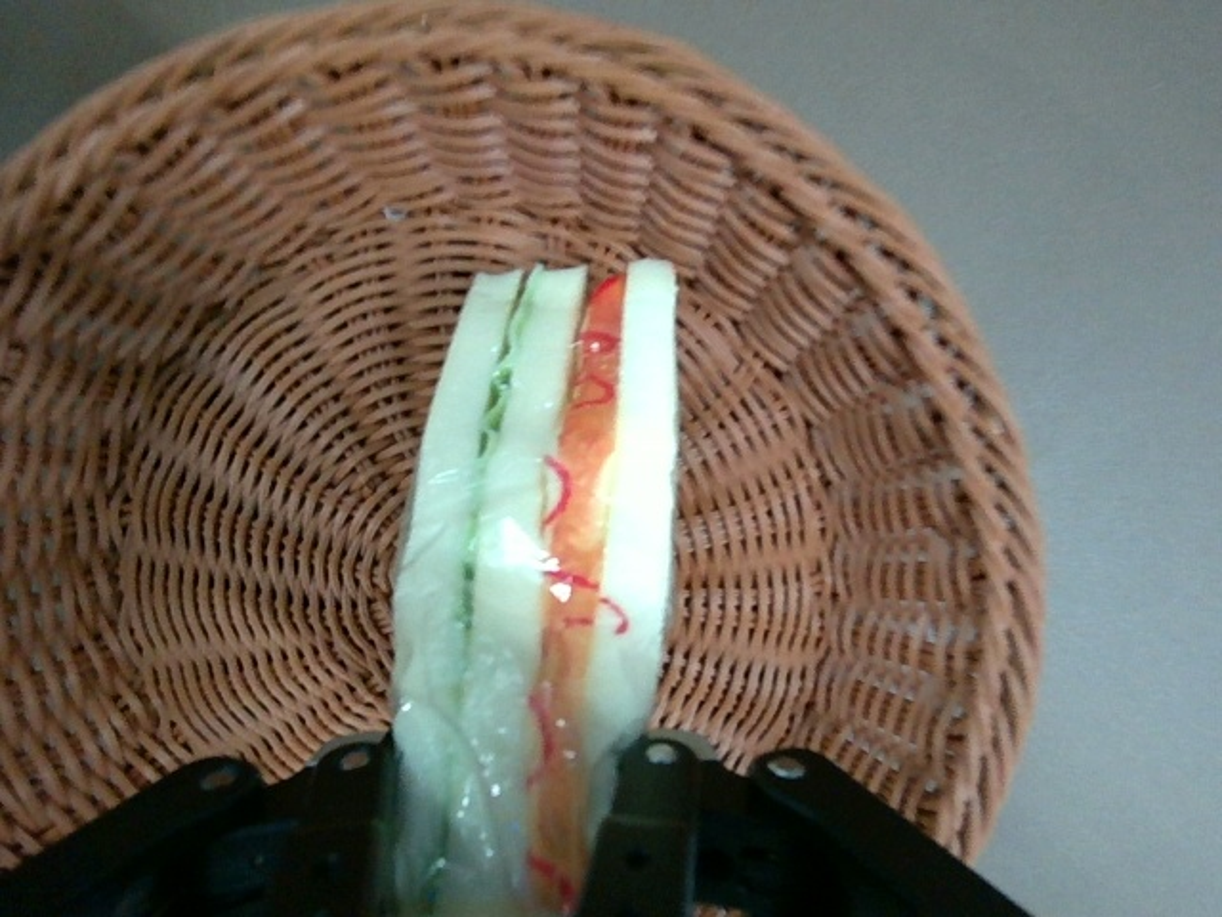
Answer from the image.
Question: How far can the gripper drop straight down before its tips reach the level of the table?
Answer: Approximately 7.3 cm.

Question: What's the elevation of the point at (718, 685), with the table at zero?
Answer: Approximately 1.6 cm.

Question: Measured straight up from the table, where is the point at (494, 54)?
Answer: Approximately 5.9 cm.

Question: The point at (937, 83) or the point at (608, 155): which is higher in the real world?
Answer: The point at (608, 155).

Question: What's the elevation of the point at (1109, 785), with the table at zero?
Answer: Approximately 0.0 cm.

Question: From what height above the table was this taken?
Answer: Approximately 23.0 cm.

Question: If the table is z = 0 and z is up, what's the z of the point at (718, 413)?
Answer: Approximately 1.8 cm.

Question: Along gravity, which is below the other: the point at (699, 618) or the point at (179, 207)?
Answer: The point at (699, 618).

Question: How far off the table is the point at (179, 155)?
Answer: Approximately 4.8 cm.

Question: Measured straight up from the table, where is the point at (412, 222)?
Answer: Approximately 1.5 cm.

